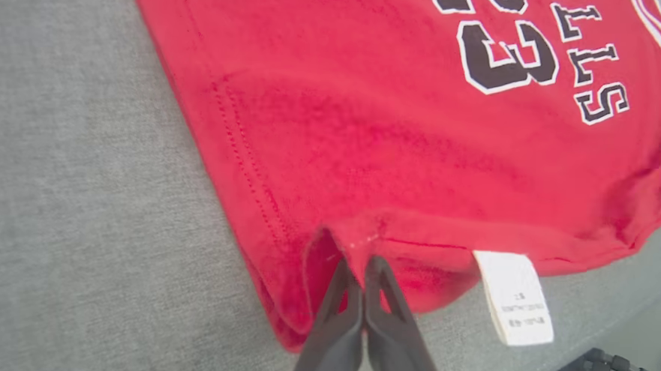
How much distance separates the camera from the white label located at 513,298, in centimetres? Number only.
11.5
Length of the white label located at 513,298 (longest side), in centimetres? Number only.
3.1
